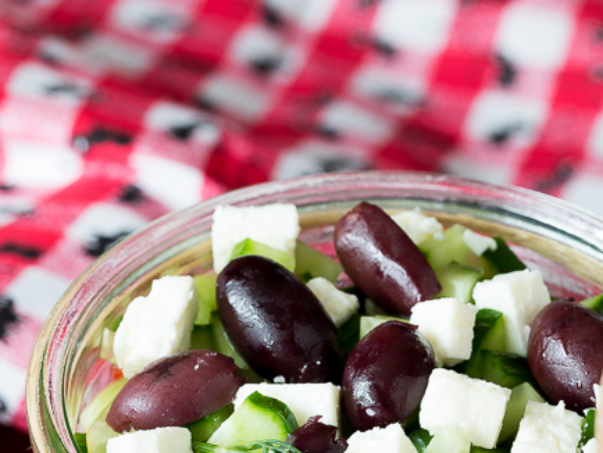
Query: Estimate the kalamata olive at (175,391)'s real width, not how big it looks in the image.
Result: Approximately 12 mm.
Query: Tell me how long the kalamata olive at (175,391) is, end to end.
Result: Approximately 24 mm.
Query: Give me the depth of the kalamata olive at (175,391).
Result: Approximately 324 mm.
